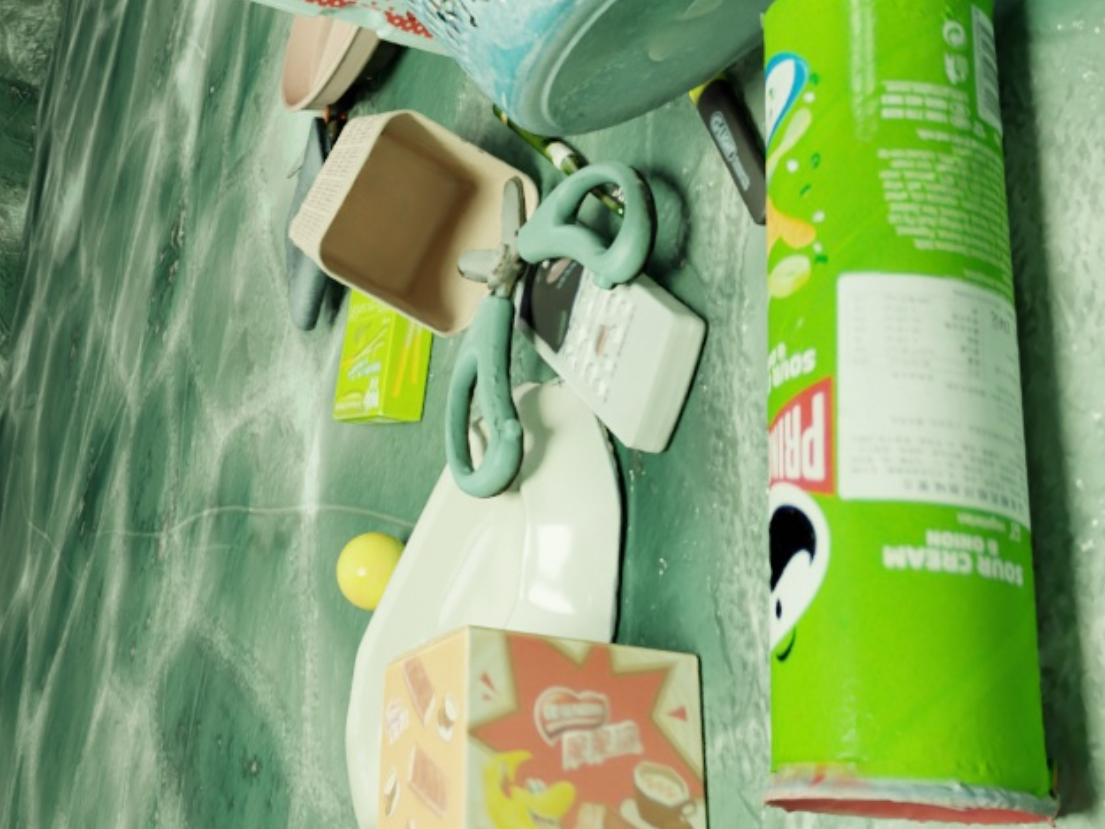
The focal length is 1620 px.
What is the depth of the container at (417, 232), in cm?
83.6
